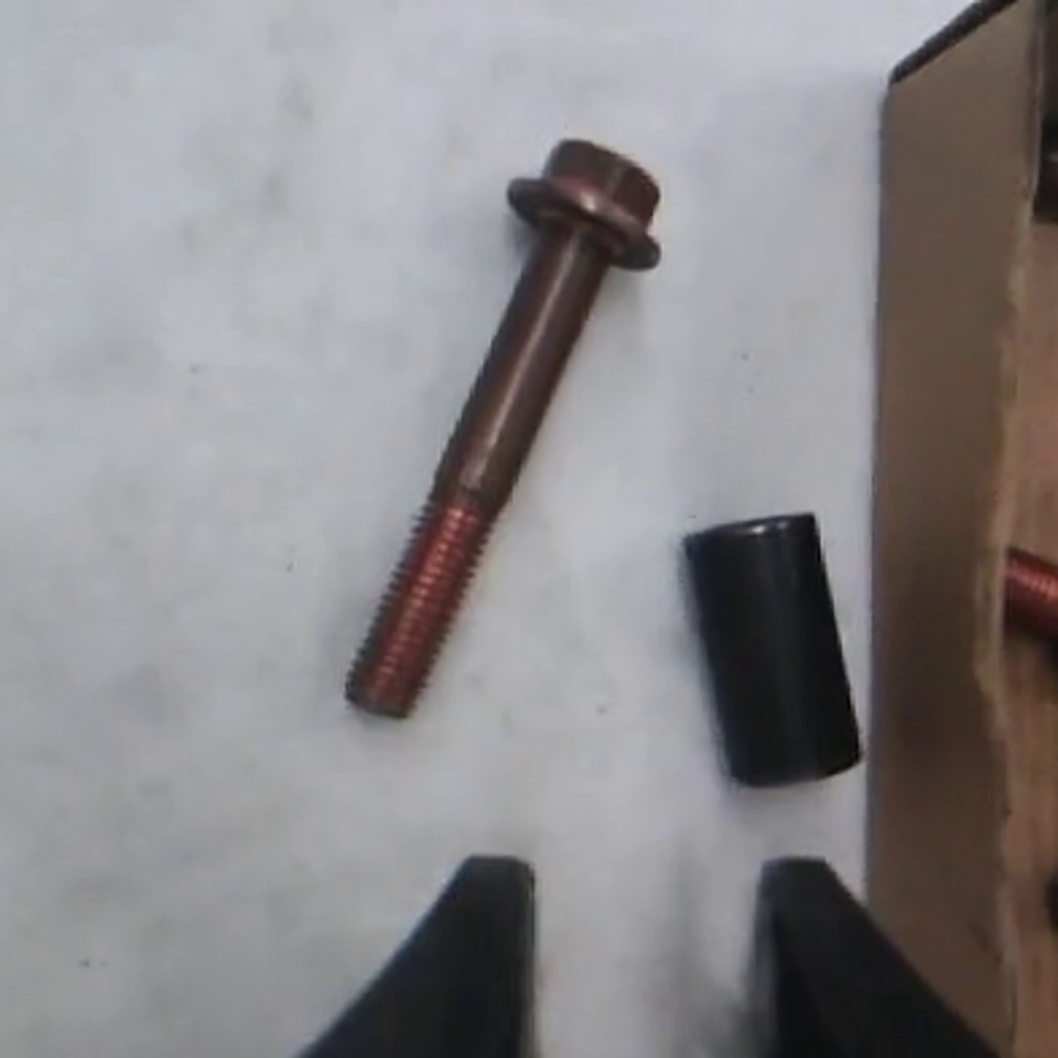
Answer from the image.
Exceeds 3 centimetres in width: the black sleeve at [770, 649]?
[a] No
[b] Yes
a
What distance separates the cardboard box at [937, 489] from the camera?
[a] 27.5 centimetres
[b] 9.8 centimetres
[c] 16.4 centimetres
c
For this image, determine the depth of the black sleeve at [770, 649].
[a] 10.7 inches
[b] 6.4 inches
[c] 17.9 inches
b
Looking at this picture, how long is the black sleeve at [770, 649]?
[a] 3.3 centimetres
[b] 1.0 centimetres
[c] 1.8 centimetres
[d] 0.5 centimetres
a
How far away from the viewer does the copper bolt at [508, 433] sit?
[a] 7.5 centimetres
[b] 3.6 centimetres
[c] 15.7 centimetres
c
